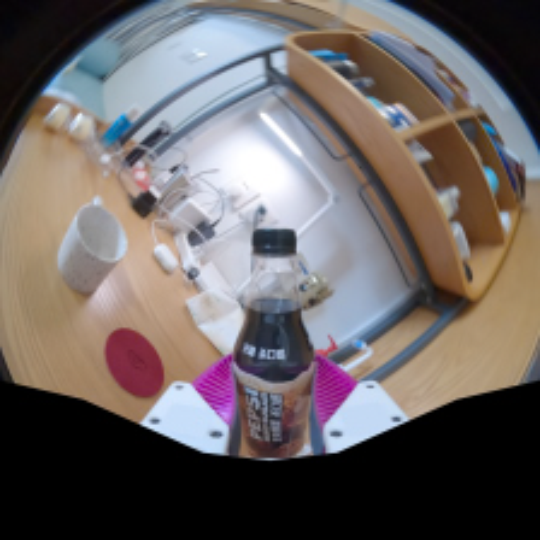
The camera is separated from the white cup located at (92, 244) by 19.7 cm.
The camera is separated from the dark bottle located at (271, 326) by 10.6 cm.
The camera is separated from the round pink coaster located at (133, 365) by 18.8 cm.
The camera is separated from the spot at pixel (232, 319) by 39.8 cm.
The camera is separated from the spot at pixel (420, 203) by 35.7 cm.
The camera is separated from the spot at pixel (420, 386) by 30.5 cm.
